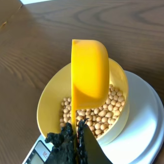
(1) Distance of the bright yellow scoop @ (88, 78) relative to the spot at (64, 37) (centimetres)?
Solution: Close to 35.6 centimetres.
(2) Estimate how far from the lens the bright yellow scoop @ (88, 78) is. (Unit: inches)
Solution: Close to 4.3 inches.
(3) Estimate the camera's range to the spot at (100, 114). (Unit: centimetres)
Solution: That's 20.5 centimetres.
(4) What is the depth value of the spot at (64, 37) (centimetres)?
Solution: Maybe 44.1 centimetres.
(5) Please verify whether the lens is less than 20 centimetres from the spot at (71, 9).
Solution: no
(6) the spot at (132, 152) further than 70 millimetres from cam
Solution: yes
